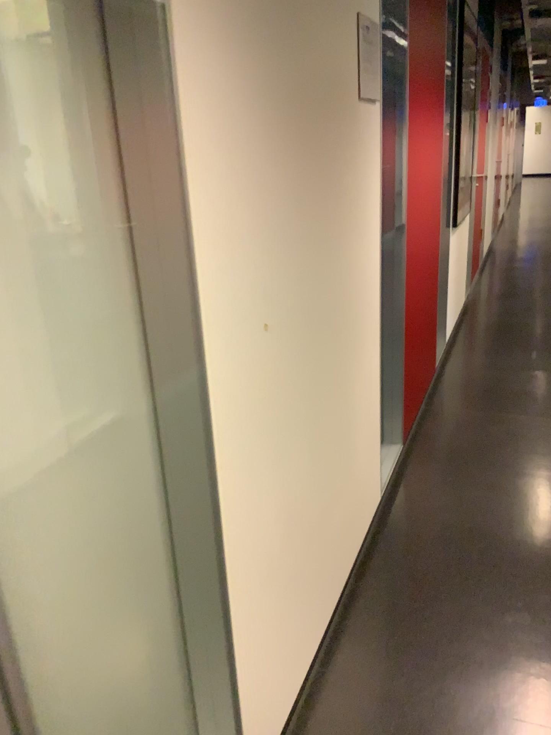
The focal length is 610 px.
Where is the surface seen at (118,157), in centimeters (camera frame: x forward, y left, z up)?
(91, 23, 30)

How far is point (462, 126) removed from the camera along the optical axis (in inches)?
179

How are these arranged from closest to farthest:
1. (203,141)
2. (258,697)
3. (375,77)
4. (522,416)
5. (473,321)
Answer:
(203,141), (258,697), (375,77), (522,416), (473,321)

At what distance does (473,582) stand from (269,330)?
1286 millimetres

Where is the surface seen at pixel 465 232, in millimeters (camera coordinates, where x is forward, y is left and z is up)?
(4867, -1511, 1005)

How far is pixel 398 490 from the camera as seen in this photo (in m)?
2.58

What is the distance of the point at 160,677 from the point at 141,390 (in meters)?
0.56

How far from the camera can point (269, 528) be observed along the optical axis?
51.6 inches

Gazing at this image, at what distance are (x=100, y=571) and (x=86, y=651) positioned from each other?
116mm

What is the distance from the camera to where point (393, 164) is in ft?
7.18

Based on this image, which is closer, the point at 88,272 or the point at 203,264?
the point at 88,272

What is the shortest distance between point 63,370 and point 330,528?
3.68ft

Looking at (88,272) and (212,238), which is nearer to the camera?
(88,272)

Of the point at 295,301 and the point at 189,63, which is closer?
the point at 189,63

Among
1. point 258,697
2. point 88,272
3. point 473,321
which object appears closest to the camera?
point 88,272

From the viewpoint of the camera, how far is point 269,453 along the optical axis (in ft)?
4.19

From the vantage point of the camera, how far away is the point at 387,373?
7.82 ft

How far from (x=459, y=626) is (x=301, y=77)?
1.57 m

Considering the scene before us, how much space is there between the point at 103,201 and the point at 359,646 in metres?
1.48

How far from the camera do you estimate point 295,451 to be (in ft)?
4.72

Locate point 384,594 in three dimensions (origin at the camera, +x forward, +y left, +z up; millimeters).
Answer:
(1981, -356, -757)

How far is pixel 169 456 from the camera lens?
3.48ft

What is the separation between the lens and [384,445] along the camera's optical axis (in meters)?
2.42
